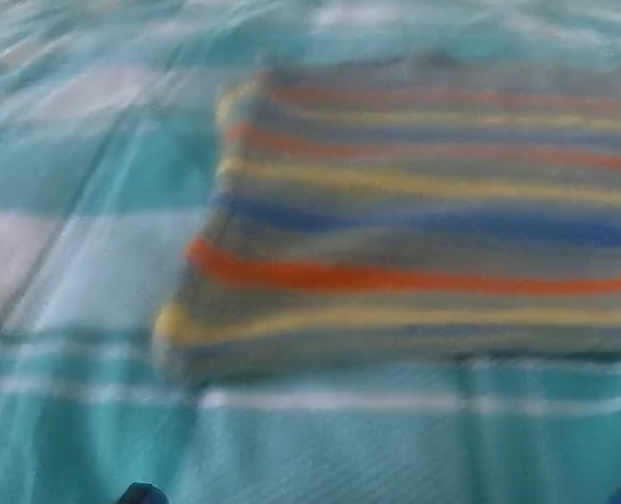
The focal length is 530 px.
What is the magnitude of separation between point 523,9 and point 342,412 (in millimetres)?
505

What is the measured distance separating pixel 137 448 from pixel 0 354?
71 millimetres

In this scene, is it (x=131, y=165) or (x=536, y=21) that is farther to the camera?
(x=536, y=21)

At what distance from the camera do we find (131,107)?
0.988 ft

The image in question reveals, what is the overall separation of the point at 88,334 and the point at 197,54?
10.44 inches

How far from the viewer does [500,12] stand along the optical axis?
0.459 metres

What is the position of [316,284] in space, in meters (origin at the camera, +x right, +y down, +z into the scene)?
(0.002, 0.010, 0.163)

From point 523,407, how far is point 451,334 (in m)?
0.030

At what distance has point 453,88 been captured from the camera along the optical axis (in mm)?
298

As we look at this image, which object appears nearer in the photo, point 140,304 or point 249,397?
point 249,397

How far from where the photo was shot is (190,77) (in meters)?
0.333

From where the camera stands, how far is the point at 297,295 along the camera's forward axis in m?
0.160

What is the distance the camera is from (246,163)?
208 mm

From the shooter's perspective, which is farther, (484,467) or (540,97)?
(540,97)

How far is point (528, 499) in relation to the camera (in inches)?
4.29

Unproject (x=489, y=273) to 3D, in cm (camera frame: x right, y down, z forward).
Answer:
(5.9, 0.6, 17.0)

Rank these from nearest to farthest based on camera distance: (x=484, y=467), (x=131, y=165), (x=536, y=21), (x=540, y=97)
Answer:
(x=484, y=467)
(x=131, y=165)
(x=540, y=97)
(x=536, y=21)

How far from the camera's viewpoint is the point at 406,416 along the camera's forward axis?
13.1cm

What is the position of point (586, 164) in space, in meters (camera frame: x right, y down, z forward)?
(0.125, -0.044, 0.222)

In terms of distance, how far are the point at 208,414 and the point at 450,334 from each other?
0.235 ft

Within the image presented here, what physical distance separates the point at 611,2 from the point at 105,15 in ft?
2.333

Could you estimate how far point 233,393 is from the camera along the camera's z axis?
0.463ft

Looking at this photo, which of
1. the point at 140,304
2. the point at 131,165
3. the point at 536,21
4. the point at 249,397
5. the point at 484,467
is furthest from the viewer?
the point at 536,21
